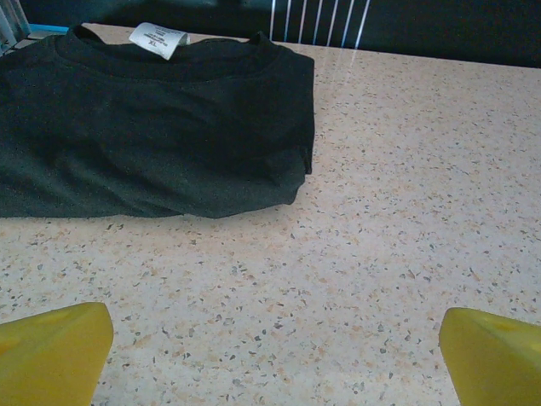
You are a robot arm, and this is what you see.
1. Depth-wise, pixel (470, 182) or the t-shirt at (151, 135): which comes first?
the t-shirt at (151, 135)
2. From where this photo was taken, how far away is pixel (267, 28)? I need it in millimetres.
about 408 mm
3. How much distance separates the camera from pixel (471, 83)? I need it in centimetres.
about 37.6 cm
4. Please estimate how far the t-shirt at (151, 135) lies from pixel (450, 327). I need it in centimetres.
about 17.8 cm
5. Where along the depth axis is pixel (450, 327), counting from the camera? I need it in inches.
about 3.5 in
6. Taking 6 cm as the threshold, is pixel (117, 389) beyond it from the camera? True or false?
true
